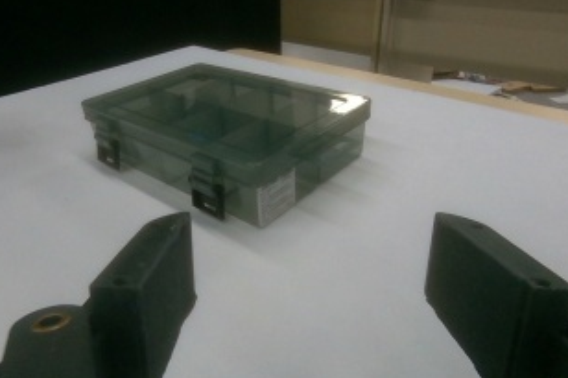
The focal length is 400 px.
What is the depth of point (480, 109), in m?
0.39
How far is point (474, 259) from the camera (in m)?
0.08
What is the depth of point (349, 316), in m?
0.19
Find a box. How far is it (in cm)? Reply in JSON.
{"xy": [227, 137], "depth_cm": 26.2}
